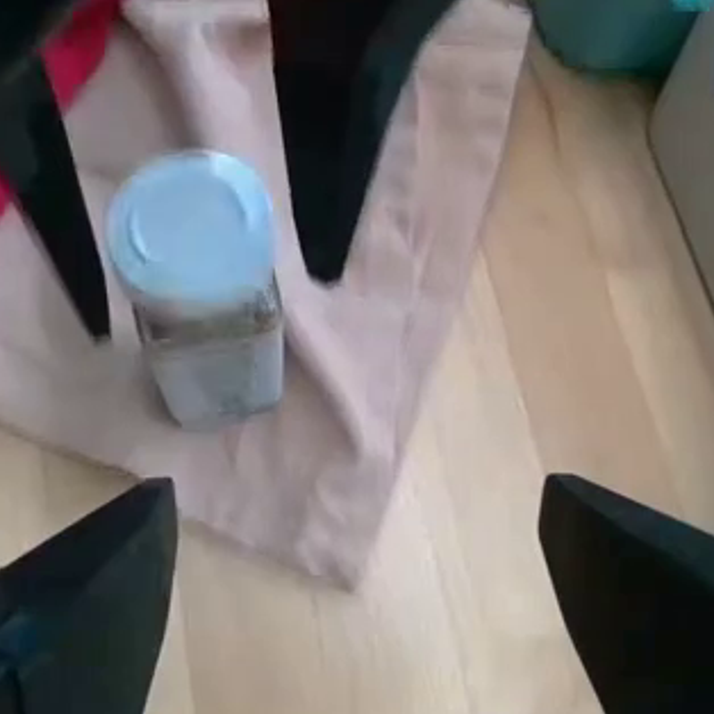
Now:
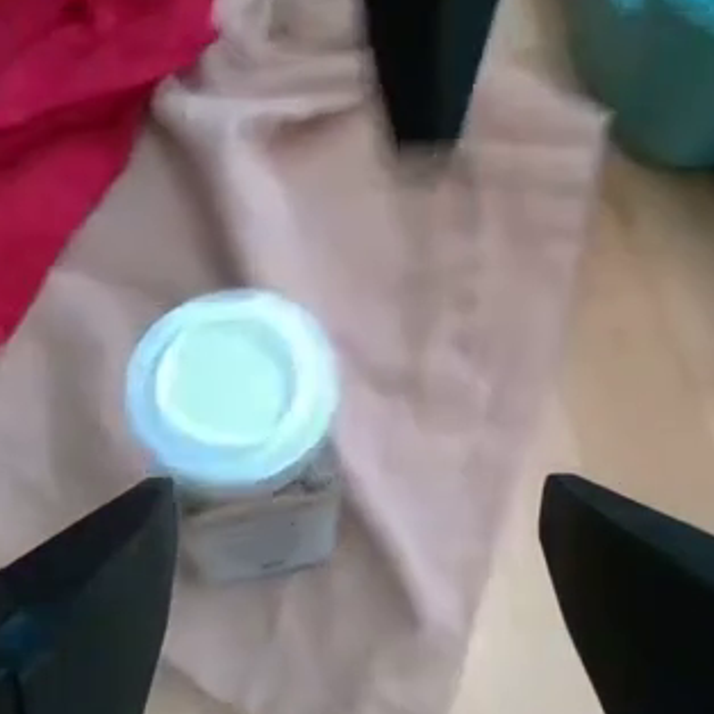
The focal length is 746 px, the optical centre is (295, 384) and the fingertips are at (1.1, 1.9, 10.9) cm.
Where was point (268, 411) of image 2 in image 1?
[221, 244]
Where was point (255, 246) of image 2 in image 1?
[217, 136]
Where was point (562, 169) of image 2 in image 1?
[492, 69]
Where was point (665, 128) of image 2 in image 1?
[585, 33]
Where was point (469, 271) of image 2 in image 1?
[408, 160]
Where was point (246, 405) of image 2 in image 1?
[204, 241]
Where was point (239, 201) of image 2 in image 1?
[202, 97]
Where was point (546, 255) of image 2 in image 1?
[475, 146]
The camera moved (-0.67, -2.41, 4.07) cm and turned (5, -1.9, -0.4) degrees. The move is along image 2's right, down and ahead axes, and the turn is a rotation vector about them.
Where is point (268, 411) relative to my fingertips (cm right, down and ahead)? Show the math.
Same point in image 1: (221, 244)
Lens distortion: small
With the camera's turn undone = (221, 244) rotated by (-5, 1.9, 0.4) degrees = (247, 310)
Shift in y = 310 - 411 = -101 px
Pixels from centre = 310 - 384 = -74 px
Depth = (focal length * move down - pixels from centre * move ahead) / shift = (746 * (-2.41) - (-74) * 4.07) / (-101) = (-1797.86 - (-301.18)) / (-101) = -1496.68 / (-101) = 14.8 cm
Right of the camera = (x - centre x) * depth / focal length = (268 - 295) * 14.8 / 746 = -0.5 cm
Down from the camera = (y - centre y) * depth / focal length = (411 - 384) * 14.8 / 746 = 0.5 cm
From the fingertips = (right, down, depth) - fingertips = (-0.5, 0.5, 14.8) - (1.1, 1.9, 10.9) = (-1.6, -1.4, 3.9) cm
Between the fingers? no
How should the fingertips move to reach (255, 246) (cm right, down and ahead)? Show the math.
Same point in image 1: (217, 136)
Lens distortion: small
With the camera's turn undone = (217, 136) rotated by (-5, 1.9, 0.4) degrees = (245, 207)
Shift in y = 207 - 246 = -39 px
Pixels from centre = 207 - 384 = -177 px
Depth = (focal length * move down - pixels from centre * move ahead) / shift = (746 * (-2.41) - (-177) * 4.07) / (-39) = (-1797.86 - (-720.39)) / (-39) = -1077.47 / (-39) = 27.6 cm
Right of the camera = (x - centre x) * depth / focal length = (255 - 295) * 27.6 / 746 = -1.5 cm
Down from the camera = (y - centre y) * depth / focal length = (246 - 384) * 27.6 / 746 = -5.1 cm
From the fingertips = (right, down, depth) - fingertips = (-1.5, -5.1, 27.6) - (1.1, 1.9, 10.9) = (-2.6, -7.0, 16.7) cm
Between the fingers? no
